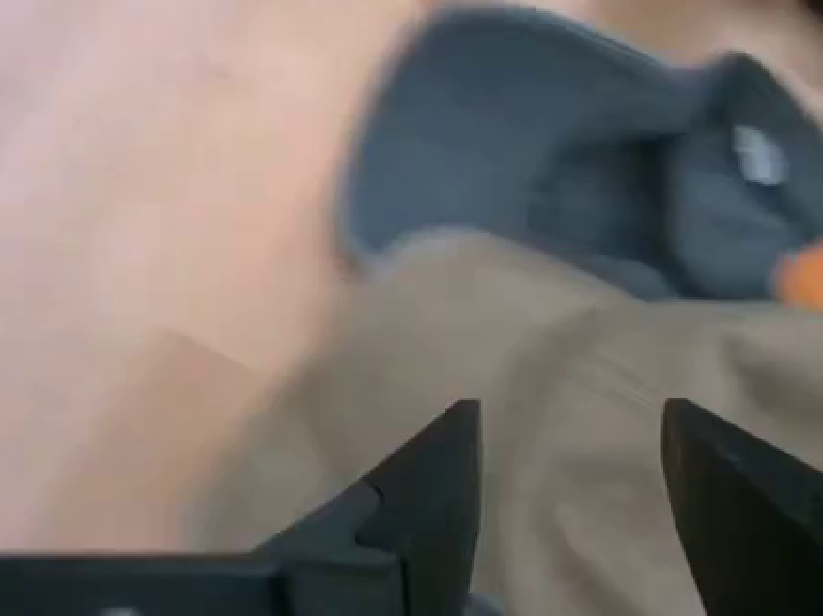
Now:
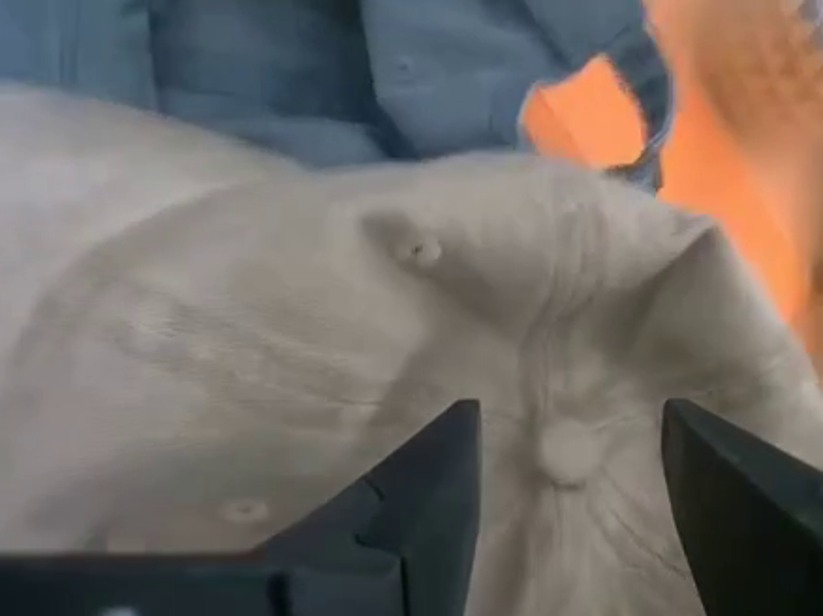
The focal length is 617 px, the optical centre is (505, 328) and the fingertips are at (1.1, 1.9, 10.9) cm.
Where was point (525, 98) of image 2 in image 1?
[776, 260]
